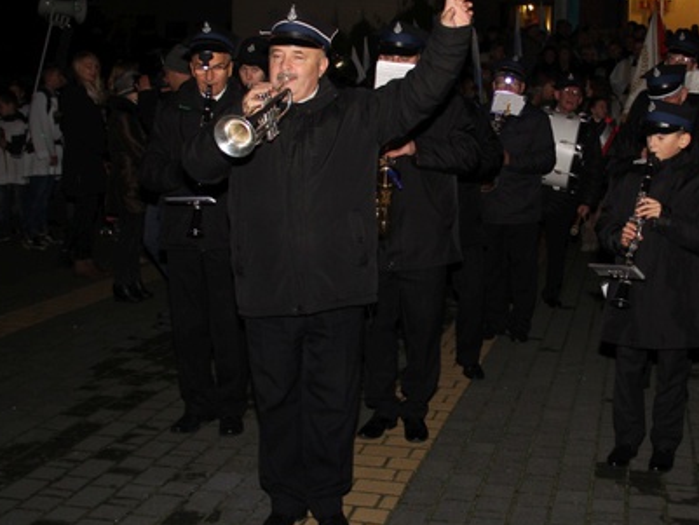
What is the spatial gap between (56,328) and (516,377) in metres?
3.66

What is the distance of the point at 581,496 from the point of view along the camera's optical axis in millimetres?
6060

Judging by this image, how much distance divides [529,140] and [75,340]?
3696mm

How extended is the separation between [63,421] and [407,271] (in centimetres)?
222

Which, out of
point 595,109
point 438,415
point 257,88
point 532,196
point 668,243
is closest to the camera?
point 257,88

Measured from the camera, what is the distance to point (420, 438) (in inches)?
272

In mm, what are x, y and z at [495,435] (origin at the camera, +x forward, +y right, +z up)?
(7057, 847, -996)

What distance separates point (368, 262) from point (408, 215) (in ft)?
4.77

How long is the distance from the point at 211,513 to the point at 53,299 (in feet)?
18.0

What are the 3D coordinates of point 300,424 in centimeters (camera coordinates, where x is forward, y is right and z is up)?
(552, -21, -72)

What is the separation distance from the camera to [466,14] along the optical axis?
4.84 metres

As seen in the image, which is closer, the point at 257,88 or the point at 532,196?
the point at 257,88

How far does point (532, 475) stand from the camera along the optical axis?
6.37 metres

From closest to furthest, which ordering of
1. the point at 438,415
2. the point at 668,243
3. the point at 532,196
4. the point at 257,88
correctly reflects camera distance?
the point at 257,88 < the point at 668,243 < the point at 438,415 < the point at 532,196

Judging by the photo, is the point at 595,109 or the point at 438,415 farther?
the point at 595,109

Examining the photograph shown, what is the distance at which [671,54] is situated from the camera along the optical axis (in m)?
8.20

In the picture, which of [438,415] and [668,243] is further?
[438,415]

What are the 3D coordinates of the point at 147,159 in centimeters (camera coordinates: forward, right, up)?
(672, -109, 56)

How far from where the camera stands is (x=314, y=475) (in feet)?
18.0

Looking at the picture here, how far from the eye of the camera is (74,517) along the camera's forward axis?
228 inches

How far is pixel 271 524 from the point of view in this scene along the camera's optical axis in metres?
5.53

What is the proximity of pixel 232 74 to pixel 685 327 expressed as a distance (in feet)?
9.52

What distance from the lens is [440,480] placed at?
6.28 meters
